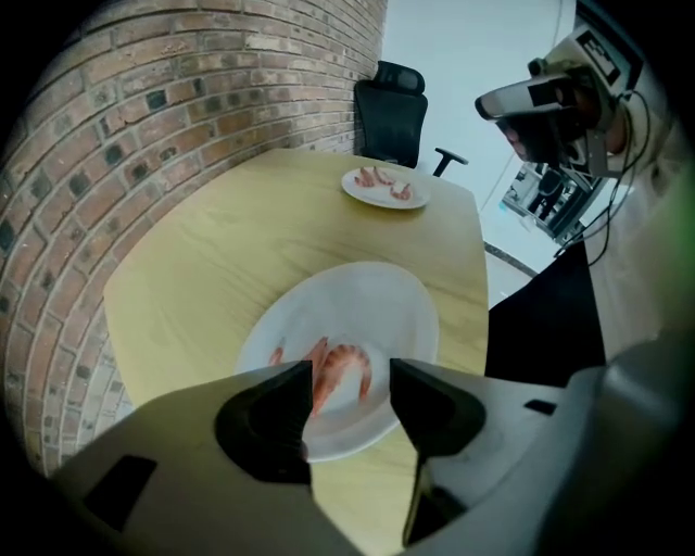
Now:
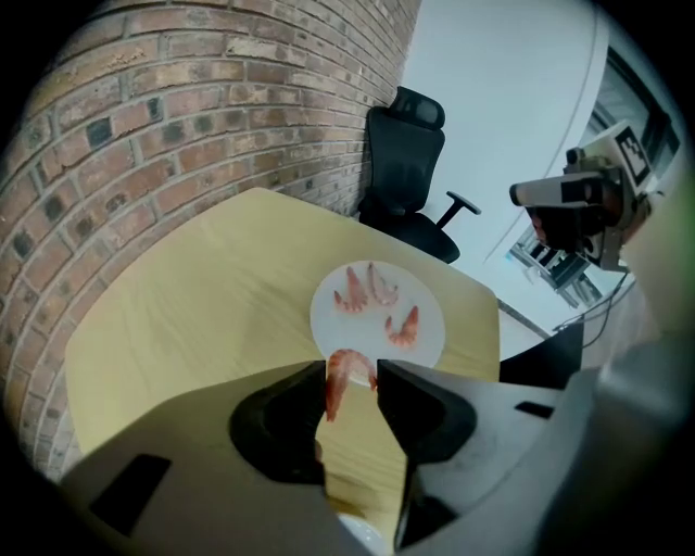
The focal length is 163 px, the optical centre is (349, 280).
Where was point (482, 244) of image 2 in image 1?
[476, 196]
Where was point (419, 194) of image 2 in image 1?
[410, 153]
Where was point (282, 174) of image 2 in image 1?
[292, 139]
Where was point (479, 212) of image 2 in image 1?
[466, 162]
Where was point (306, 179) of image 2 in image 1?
[310, 144]
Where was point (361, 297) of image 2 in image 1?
[372, 181]
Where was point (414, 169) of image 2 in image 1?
[403, 132]
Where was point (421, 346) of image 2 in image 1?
[416, 200]
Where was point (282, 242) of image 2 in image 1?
[311, 168]
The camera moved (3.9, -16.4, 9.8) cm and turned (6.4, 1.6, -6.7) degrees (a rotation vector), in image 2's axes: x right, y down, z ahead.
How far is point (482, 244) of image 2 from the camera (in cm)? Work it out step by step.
Match in image 1: (476, 196)
Lens distortion: too large to triangulate
Estimated depth ≈ 105.2 cm
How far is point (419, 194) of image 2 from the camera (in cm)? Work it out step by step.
Match in image 1: (410, 153)
Lens distortion: too large to triangulate
Estimated depth ≈ 97.7 cm
